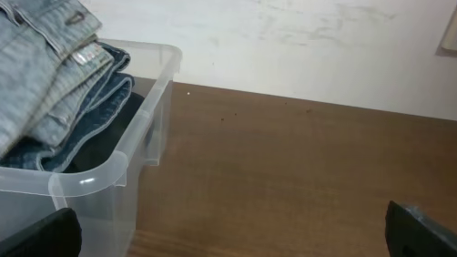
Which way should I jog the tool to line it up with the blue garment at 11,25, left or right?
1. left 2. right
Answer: 1
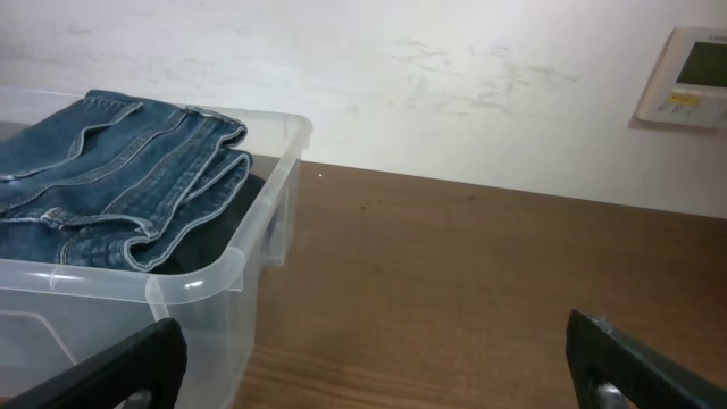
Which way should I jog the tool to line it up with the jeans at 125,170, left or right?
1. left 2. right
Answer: 1
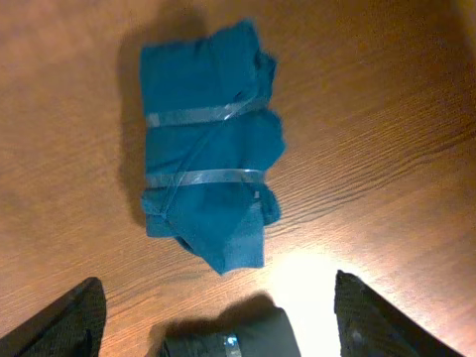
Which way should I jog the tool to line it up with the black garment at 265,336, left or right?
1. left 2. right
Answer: 2
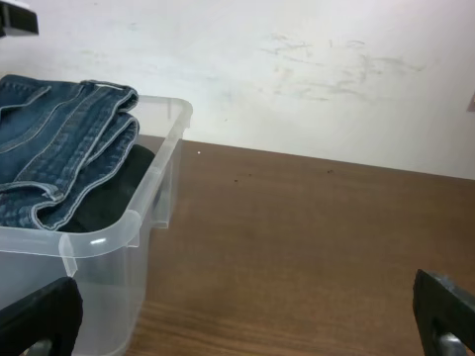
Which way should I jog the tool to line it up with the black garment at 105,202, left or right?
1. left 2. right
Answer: 1
